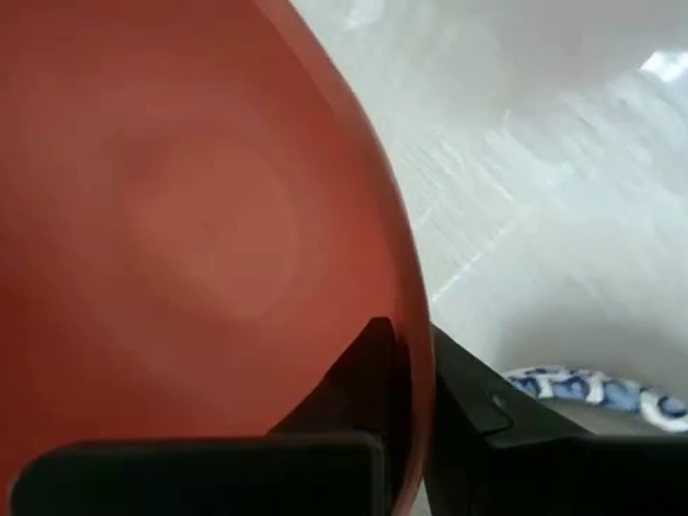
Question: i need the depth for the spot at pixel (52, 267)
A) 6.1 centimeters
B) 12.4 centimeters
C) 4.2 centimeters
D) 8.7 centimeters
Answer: B

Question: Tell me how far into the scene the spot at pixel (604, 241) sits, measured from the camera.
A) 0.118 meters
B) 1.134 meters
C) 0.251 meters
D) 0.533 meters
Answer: C

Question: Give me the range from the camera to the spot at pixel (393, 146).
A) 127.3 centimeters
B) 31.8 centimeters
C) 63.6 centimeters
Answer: B

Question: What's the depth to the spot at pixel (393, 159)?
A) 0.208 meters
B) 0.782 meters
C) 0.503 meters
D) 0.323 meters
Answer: D

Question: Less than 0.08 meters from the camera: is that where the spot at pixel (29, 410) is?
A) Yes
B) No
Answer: B

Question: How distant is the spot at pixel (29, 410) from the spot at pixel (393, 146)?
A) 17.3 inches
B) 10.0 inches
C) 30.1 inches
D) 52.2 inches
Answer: B

